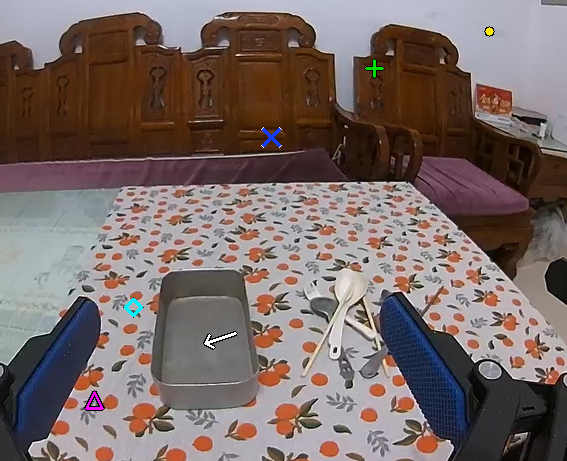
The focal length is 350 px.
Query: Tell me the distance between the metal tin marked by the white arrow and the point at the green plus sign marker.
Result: Approx. 1509 mm.
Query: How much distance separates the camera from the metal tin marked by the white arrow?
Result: Approx. 450 mm.
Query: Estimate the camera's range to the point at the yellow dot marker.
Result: Approx. 1487 mm.
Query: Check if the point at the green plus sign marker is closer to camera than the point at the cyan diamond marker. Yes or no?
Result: No.
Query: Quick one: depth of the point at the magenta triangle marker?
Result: Approx. 341 mm.
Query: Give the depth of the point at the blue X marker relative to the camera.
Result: Approx. 1514 mm.
